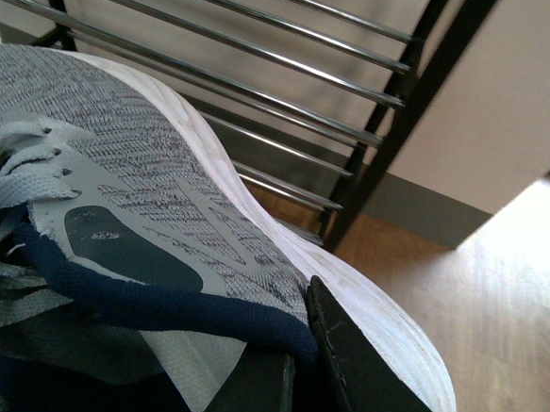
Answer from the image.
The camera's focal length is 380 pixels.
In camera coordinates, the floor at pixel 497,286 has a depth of 0.728 m.
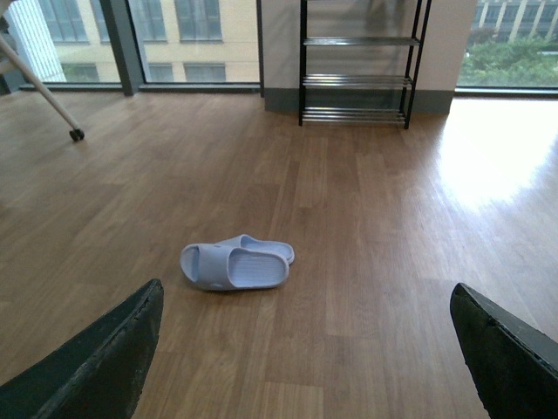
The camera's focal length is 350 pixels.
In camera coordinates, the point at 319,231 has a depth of 0.943 m.
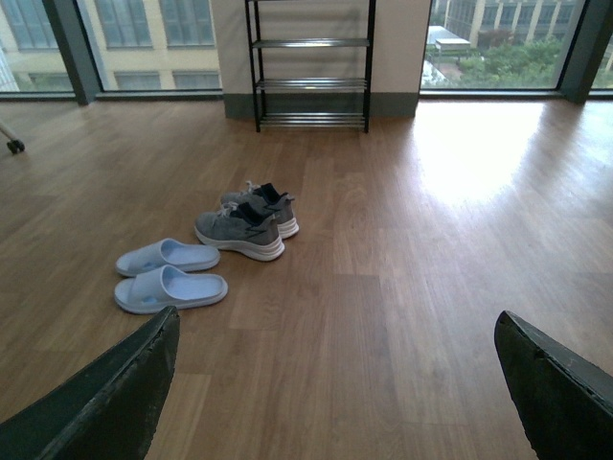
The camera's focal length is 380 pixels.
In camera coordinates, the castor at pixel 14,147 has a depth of 1.580 m.
